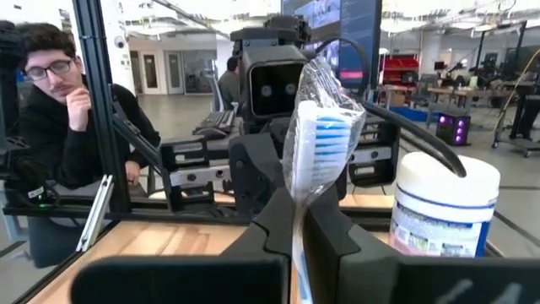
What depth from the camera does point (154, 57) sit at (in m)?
4.75

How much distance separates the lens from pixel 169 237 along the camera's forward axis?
552 mm

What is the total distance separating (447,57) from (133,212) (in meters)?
5.54

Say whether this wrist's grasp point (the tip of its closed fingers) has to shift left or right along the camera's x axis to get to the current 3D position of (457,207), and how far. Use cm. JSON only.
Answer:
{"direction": "right", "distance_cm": 19.5}

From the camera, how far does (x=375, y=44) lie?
78.3 cm

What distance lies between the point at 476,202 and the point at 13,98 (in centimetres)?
94.4

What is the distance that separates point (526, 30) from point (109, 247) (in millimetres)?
5909

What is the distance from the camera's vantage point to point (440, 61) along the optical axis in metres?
4.71

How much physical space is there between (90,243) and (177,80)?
476.2 centimetres

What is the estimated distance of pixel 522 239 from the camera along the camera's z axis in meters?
2.05

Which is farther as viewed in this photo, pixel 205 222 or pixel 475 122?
pixel 475 122

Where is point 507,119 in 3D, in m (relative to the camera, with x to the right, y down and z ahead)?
(3.687, -0.518, 4.224)

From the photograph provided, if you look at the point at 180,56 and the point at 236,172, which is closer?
the point at 236,172

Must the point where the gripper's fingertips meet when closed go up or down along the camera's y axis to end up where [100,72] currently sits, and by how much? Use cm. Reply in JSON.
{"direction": "up", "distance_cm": 17.4}

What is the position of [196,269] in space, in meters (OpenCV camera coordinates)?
(-0.009, 0.015, 0.035)

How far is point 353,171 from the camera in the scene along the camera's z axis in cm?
22.7

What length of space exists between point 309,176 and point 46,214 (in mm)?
770

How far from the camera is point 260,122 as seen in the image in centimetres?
22.0

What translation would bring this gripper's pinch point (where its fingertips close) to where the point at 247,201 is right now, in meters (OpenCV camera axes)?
(-0.026, 0.016, 0.084)

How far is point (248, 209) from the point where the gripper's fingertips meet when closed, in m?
0.09

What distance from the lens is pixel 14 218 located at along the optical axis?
657 mm

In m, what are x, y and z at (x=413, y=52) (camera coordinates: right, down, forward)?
(2.518, -1.750, 4.771)

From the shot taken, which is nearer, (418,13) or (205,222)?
(205,222)

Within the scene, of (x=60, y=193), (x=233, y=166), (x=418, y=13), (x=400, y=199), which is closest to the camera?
(x=233, y=166)

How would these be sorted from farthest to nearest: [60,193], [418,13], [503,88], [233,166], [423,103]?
[423,103]
[418,13]
[503,88]
[60,193]
[233,166]

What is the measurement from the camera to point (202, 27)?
4.67 m

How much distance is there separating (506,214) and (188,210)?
3.07 meters
